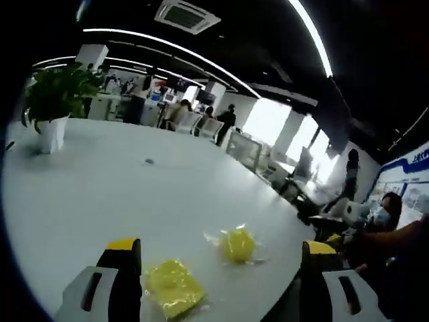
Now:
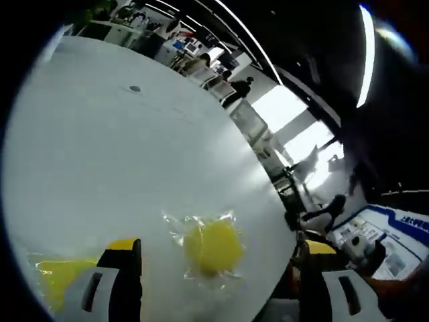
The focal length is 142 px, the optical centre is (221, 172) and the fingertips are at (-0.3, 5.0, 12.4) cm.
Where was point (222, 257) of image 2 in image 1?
[244, 250]
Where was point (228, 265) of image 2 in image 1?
[249, 254]
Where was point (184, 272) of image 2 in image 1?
[223, 264]
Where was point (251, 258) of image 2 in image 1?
[270, 249]
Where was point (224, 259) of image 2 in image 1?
[245, 251]
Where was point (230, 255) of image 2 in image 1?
[249, 248]
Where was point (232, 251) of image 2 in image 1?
[249, 245]
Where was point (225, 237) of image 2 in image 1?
[243, 238]
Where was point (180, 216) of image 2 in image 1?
[215, 234]
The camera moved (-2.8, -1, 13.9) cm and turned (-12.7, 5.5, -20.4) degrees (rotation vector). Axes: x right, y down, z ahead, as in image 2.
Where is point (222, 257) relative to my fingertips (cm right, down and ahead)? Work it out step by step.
Match in image 1: (244, 250)
Lens distortion: too large to triangulate
Depth by eye ≈ 16.4 cm
Right of the camera ≈ 0.2 cm
Down from the camera ≈ 11.2 cm
From the fingertips = (right, down, depth) - fingertips = (0.2, 11.2, 16.4) - (-0.3, 5.0, 12.4) = (0.5, 6.2, 4.0) cm
Between the fingers? no
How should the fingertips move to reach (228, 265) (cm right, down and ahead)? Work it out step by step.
Match in image 1: (249, 254)
Lens distortion: noticeable, but triangulation still works here
With the camera's turn undone = (249, 254) rotated by (12.7, -5.5, 20.4) degrees = (211, 218)
Shift in y = 218 - 265 = -47 px
Pixels from centre = 218 - 172 = 46 px
Depth = (focal length · move down - pixels from centre · move ahead) / shift = (142 · (-1) - 46 · 13.9) / (-47) = (-142 - 639.4) / (-47) = -781.4 / (-47) = 16.6 cm
Right of the camera ≈ 1.0 cm
Down from the camera ≈ 12.8 cm
From the fingertips = (right, down, depth) - fingertips = (1.0, 12.8, 16.6) - (-0.3, 5.0, 12.4) = (1.3, 7.8, 4.2) cm
Between the fingers? no
